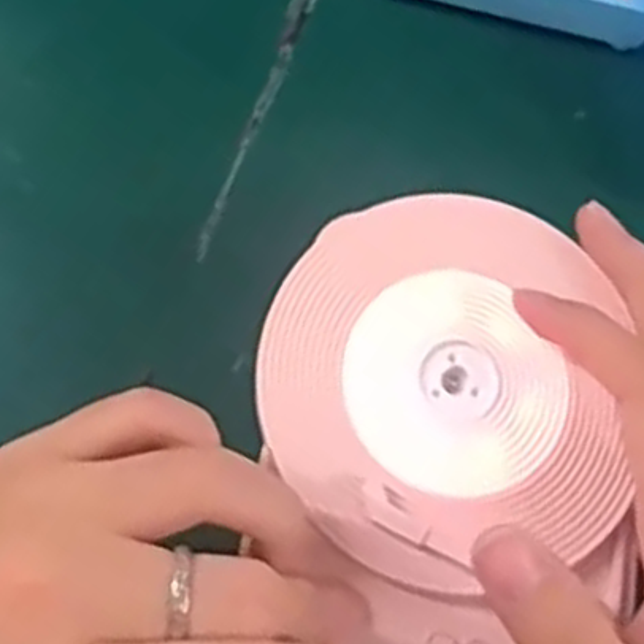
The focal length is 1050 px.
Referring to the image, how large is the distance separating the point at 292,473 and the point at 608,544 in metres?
0.082

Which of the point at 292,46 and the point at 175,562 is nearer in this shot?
the point at 175,562

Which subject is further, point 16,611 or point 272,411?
point 272,411

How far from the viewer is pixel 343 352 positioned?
11.11 inches

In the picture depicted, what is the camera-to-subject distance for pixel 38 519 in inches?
9.41

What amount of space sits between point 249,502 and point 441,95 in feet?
0.577

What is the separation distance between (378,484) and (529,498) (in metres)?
0.039

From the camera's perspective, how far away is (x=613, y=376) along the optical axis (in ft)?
0.856

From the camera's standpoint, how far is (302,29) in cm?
36.2

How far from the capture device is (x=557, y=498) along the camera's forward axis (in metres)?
0.275

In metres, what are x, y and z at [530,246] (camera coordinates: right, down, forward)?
(0.057, -0.021, 0.287)

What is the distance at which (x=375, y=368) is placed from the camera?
28.3 centimetres

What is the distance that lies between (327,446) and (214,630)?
62 millimetres

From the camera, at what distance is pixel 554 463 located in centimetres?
27.7

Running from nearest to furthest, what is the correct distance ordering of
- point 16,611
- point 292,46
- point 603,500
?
1. point 16,611
2. point 603,500
3. point 292,46

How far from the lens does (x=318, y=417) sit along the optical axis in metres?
0.277

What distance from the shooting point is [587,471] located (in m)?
0.276

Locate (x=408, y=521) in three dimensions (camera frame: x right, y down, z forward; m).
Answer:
(0.021, 0.047, 0.266)

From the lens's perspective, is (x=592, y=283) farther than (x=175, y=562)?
Yes

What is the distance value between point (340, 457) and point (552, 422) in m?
0.056

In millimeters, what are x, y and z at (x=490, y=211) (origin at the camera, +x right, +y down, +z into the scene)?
(47, -31, 290)

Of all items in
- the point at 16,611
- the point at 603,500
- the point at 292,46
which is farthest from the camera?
the point at 292,46
